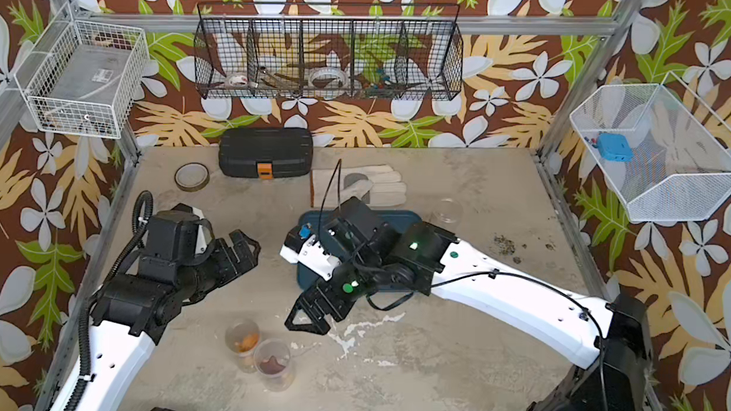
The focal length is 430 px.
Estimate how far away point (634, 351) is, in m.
0.477
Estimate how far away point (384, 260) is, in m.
0.548
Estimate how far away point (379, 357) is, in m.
0.876
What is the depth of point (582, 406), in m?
0.472
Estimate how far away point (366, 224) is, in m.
0.573
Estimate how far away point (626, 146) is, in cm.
88.5
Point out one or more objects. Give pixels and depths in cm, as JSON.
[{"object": "clear jar brown cookies", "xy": [275, 364], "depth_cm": 79.4}, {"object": "blue object in basket", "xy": [614, 147], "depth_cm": 87.7}, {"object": "clear jar orange cookies", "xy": [243, 339], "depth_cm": 82.5}, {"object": "black tool case", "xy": [270, 153], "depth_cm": 115.1}]
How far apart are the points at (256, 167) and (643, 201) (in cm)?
81.1
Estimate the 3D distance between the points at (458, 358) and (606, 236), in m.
0.480
